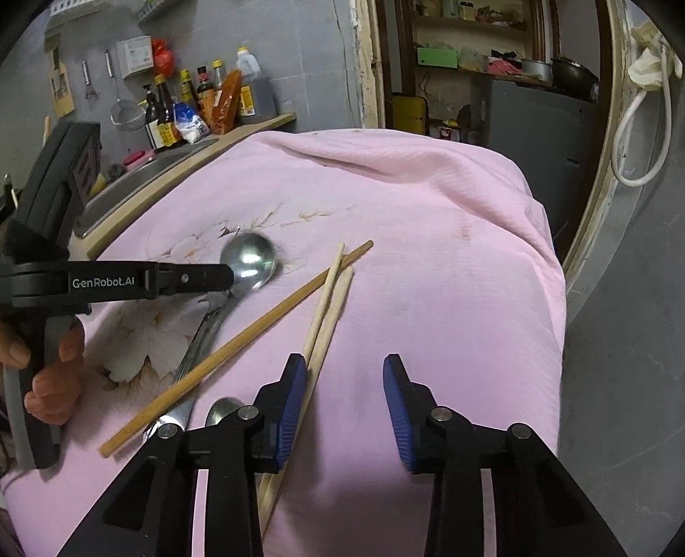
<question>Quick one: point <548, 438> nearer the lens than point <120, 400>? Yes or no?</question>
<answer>yes</answer>
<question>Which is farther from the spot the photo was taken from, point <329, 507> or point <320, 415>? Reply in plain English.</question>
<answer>Point <320, 415> is further away.</answer>
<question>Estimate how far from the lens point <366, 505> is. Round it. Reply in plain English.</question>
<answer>Around 8 centimetres.</answer>
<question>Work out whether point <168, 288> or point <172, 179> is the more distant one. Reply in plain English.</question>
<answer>Point <172, 179> is the more distant one.</answer>
